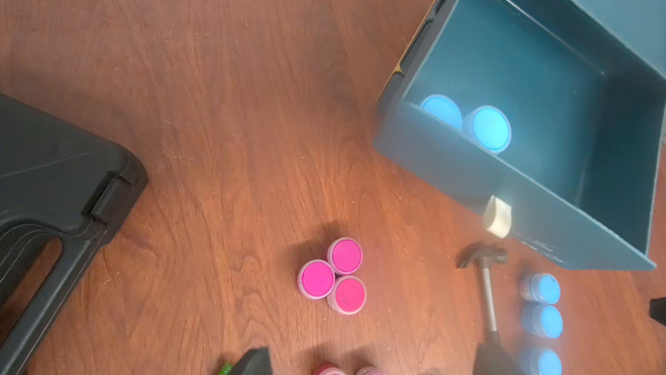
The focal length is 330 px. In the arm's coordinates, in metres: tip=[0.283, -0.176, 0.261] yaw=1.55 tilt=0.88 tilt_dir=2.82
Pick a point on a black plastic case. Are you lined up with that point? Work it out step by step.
Black plastic case: pixel (9, 225)
Going straight down, the gripper lands at: (290, 317)
Offset right in the image ≈ -0.197 m
Offset up in the image ≈ 0.060 m
Image right, in the arm's axes = (cos(yaw), sin(yaw)) = (cos(1.55), sin(1.55)) = (0.021, 1.000)
Image up, in the arm's axes = (-sin(yaw), cos(yaw)) = (-1.000, 0.021)
Move = offset right * image right + offset up * image up = -0.197 * (0.021, 1.000) + 0.060 * (-1.000, 0.021) = (-0.064, -0.196) m
New position = tip + move = (0.283, -0.176) + (-0.064, -0.196) = (0.219, -0.372) m
Length of the move = sqrt((-0.064)^2 + (-0.196)^2) = 0.206 m
Lined up (within 0.02 m)? 0.206 >= 0.02, so no
